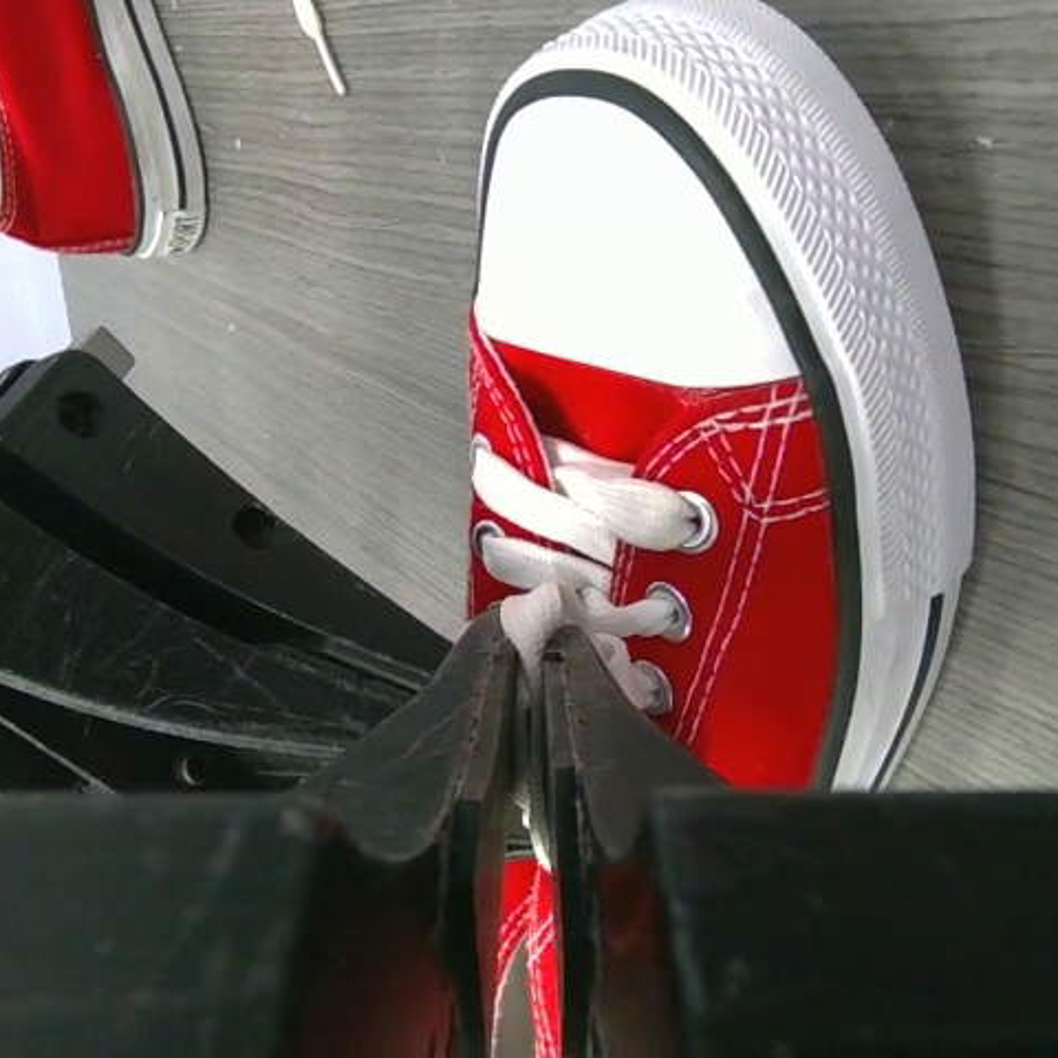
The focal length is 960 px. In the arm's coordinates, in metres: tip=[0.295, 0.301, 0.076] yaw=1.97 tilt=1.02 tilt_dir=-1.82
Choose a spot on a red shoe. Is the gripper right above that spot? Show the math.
Red shoe: pixel (724, 457)
Spot straight below the gripper: (778, 557)
Error right in the picture: about 0.020 m, ignoring height (the point only appears left of the landing spot because of the viewpoint)
Error up in the picture: about 0.030 m
Picture right, in the arm's axes = (cos(yaw), sin(yaw)) = (cos(1.97), sin(1.97)) = (-0.389, 0.921)
Picture up, in the arm's axes = (-sin(yaw), cos(yaw)) = (-0.921, -0.389)
Move = error right * picture right + error up * picture up = 0.020 * (-0.389, 0.921) + 0.030 * (-0.921, -0.389) = (-0.035, 0.007) m
Goal = tip + move = (0.295, 0.301) + (-0.035, 0.007) = (0.260, 0.308) m
Distance to move = sqrt((-0.035)^2 + 0.007^2) = 0.036 m
Lined up (within 0.02 m)? 0.036 >= 0.02, so no
